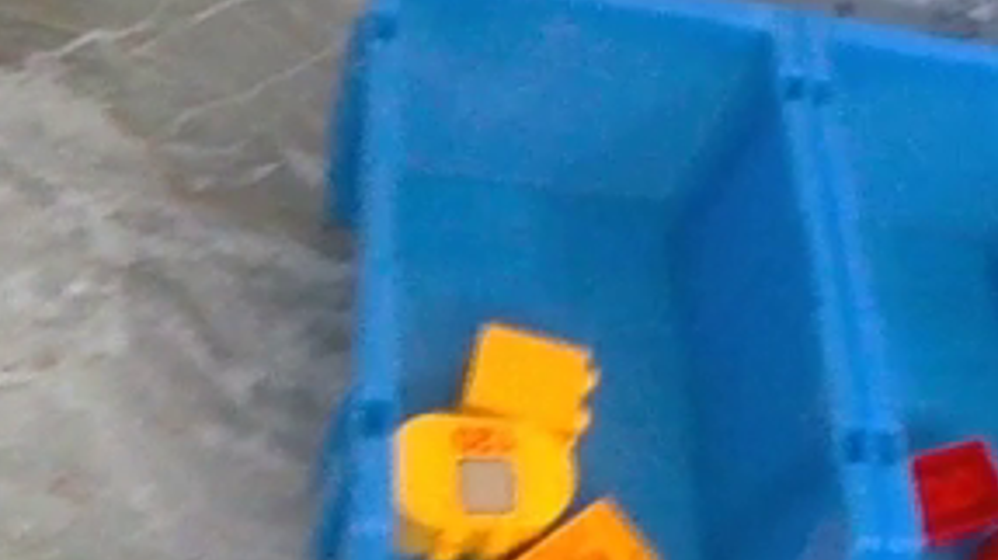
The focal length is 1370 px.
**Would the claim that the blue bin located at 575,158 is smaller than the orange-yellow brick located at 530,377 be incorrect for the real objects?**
yes

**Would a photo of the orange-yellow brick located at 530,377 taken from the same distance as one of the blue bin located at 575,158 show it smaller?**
yes

